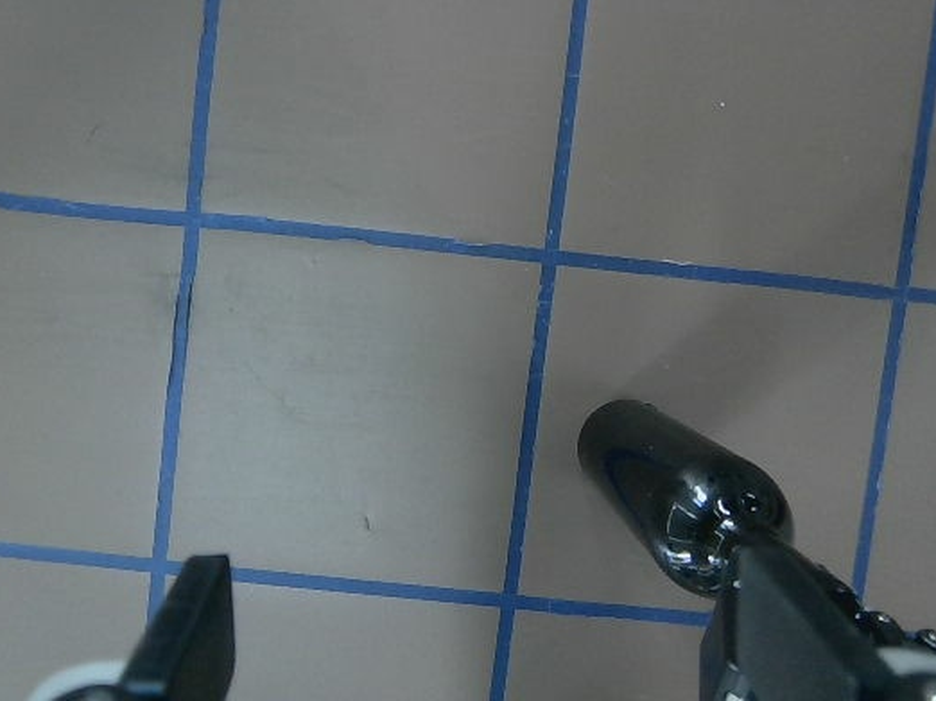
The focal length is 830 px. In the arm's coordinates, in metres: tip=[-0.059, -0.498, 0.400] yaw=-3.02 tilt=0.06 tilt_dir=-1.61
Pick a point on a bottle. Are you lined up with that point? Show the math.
Bottle: at (680, 495)
Spot straight below the gripper: (428, 334)
Error right in the picture ≈ 0.122 m
Error up in the picture ≈ -0.065 m
Picture right, in the arm's axes = (cos(yaw), sin(yaw)) = (cos(-3.02), sin(-3.02)) = (-0.993, -0.121)
Picture up, in the arm's axes = (-sin(yaw), cos(yaw)) = (0.121, -0.993)
Move = error right · picture right + error up · picture up = 0.122 · (-0.993, -0.121) + (-0.065) · (0.121, -0.993) = (-0.129, 0.050) m
Goal = tip + move = (-0.059, -0.498) + (-0.129, 0.050) = (-0.188, -0.448) m
Distance to move = √((-0.129)² + 0.050²) = 0.138 m
Lined up (within 0.02 m)? 0.138 ≥ 0.02, so no
